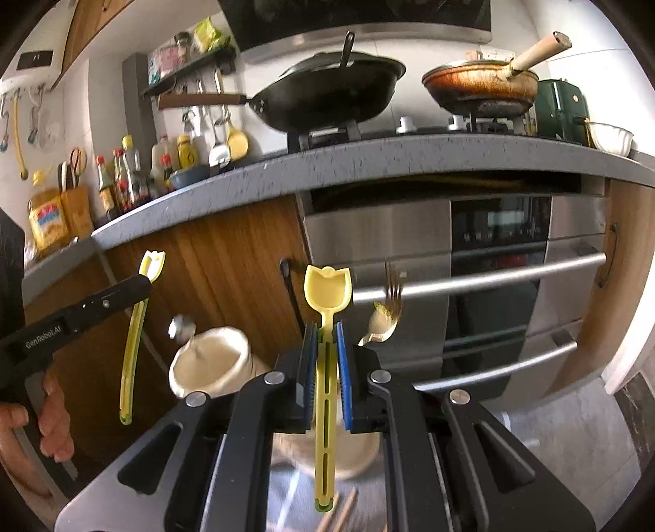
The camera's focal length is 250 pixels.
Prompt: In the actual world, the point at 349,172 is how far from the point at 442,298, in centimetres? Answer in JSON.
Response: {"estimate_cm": 23.7}

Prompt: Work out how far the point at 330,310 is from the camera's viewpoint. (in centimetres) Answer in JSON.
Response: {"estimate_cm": 12.6}

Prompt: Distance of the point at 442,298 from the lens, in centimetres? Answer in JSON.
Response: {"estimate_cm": 35.9}

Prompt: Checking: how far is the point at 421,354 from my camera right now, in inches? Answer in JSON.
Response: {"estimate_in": 16.4}

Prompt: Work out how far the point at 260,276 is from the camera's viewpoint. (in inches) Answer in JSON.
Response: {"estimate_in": 14.8}

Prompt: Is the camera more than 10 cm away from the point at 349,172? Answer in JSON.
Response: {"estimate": true}

